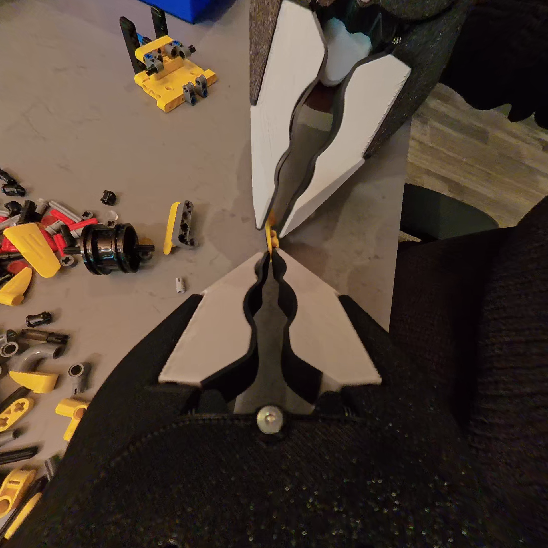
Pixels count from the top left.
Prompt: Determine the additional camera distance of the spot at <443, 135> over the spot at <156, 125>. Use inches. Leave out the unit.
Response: 54.5

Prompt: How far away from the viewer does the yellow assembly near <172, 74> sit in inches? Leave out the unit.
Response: 8.2

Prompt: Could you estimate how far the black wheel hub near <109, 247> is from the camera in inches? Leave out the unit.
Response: 5.0

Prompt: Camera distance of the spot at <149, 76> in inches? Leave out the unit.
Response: 7.9

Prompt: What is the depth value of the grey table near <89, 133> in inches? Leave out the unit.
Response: 7.0

